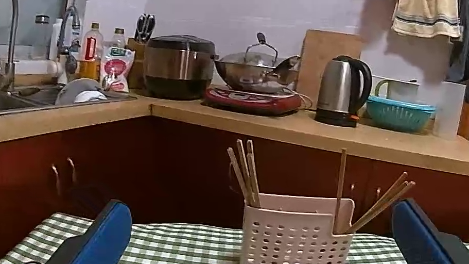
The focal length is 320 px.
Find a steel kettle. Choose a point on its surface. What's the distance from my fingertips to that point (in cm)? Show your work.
Where the fingertips would meet: at (262, 197), depth ~ 13.1 cm
Steel kettle: at (346, 78), depth ~ 102.9 cm
Ahead = object depth - fingertip depth = 102.9 - 13.1 = 89.8 cm
Right of the fingertips ~ 27.9 cm
Down from the fingertips ~ -15.6 cm
Distance = sqrt(ahead**2 + right**2 + down**2) = sqrt(89.8**2 + 27.9**2 + (-15.6)**2) = 95.3 cm
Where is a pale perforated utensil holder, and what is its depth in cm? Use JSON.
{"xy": [292, 245], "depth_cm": 46.8}
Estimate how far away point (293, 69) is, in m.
1.162
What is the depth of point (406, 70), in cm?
127.8
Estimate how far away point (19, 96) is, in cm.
83.3
